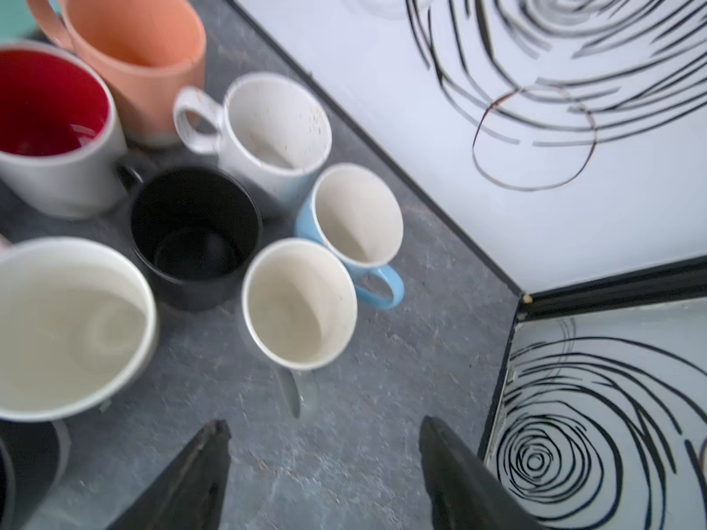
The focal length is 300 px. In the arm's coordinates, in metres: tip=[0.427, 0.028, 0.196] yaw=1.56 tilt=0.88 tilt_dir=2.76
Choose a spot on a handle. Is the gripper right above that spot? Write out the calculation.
Handle: at (195, 102)
Going straight down, the gripper lands at: (235, 396)
Error right in the image ≈ -0.060 m
Error up in the image ≈ 0.199 m
Image right, in the arm's axes = (cos(yaw), sin(yaw)) = (cos(1.56), sin(1.56)) = (0.011, 1.000)
Image up, in the arm's axes = (-sin(yaw), cos(yaw)) = (-1.000, 0.011)
Move = error right × image right + error up × image up = -0.060 × (0.011, 1.000) + 0.199 × (-1.000, 0.011) = (-0.200, -0.058) m
New position = tip + move = (0.427, 0.028) + (-0.200, -0.058) = (0.227, -0.030) m
Distance to move = √((-0.200)² + (-0.058)²) = 0.208 m
Lined up (within 0.02 m)? 0.208 ≥ 0.02, so no
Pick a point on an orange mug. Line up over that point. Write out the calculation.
Orange mug: at (138, 41)
Going straight down, the gripper lands at: (235, 396)
Error right in the image ≈ -0.114 m
Error up in the image ≈ 0.274 m
Image right, in the arm's axes = (cos(yaw), sin(yaw)) = (cos(1.56), sin(1.56)) = (0.011, 1.000)
Image up, in the arm's axes = (-sin(yaw), cos(yaw)) = (-1.000, 0.011)
Move = error right × image right + error up × image up = -0.114 × (0.011, 1.000) + 0.274 × (-1.000, 0.011) = (-0.275, -0.111) m
New position = tip + move = (0.427, 0.028) + (-0.275, -0.111) = (0.152, -0.083) m
Distance to move = √((-0.275)² + (-0.111)²) = 0.297 m
Already lined up (within 0.02 m)? 0.297 ≥ 0.02, so no
